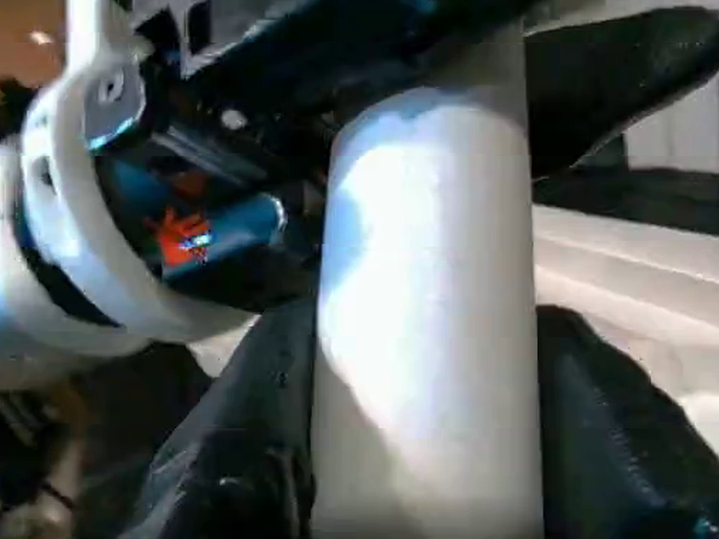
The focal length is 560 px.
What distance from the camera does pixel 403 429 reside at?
79mm

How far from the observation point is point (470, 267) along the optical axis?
8.9cm

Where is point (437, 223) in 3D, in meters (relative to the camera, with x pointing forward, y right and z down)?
(0.091, 0.013, -0.007)

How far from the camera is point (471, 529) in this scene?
75 millimetres

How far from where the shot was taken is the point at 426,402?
80 mm

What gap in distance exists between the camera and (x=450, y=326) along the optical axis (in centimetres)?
8.5

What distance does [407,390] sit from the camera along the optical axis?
0.081 m

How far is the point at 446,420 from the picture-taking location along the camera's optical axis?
0.259 feet

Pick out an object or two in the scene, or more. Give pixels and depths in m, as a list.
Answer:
- leg [428, 349]: 0.083 m

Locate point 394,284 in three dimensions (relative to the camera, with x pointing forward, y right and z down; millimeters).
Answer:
(88, 6, 2)

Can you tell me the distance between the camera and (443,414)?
0.079 metres
